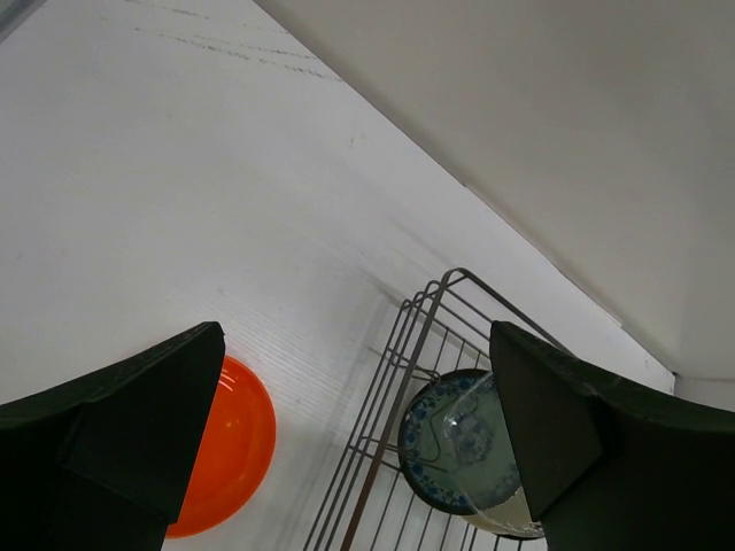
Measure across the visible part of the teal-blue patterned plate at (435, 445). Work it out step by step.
Actual size ≈ 14.0 cm
Edge pixels: (436, 380), (471, 514)
Apparent size = √((471 - 436)² + (514 - 380)²) = 138 px
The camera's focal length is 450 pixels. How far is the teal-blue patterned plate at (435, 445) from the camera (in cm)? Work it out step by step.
Depth = focal length · actual size / apparent size = 450 · 14.0 / 138 = 45.7 cm
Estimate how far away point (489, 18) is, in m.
0.42
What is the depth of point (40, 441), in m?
0.07
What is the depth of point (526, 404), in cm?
11.6
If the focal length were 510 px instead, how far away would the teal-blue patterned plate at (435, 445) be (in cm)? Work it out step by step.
Depth = focal length · actual size / apparent size = 510 · 14.0 / 138 = 51.7 cm
